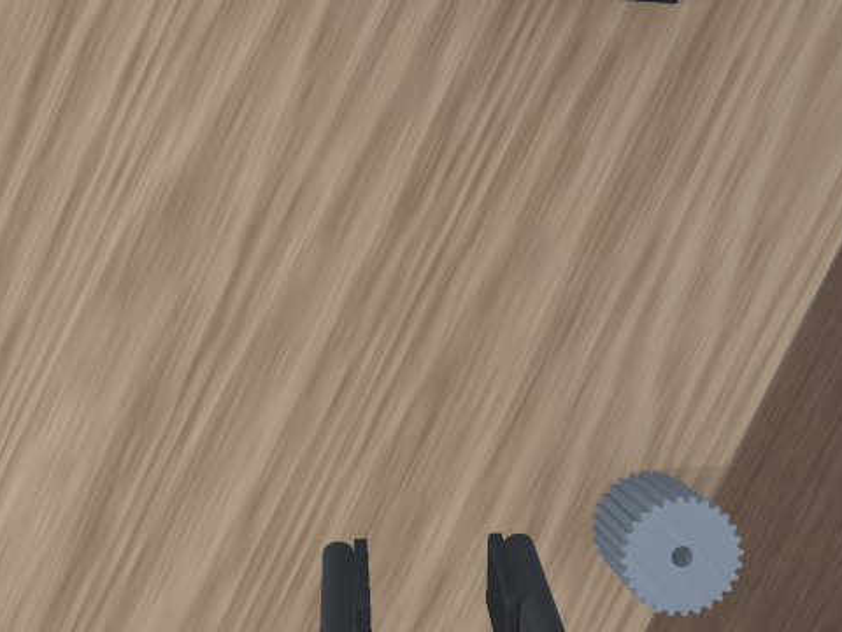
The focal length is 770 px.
(1) How far away along the pointing direction is the gear from the gripper fingertips? Report lengths in centimeters.
Solution: Roughly 5.3 centimeters.
(2) side-to-side offset of the gear from fingertips
Report lengths in centimeters.
Solution: Right: 6.1 centimeters.
(3) I'm trying to aim at the spot at (792, 92) — tell me the sideways and up/down shift. Report lengths in centimeters.
Solution: Right: 10.5 centimeters, then up: 6.2 centimeters.
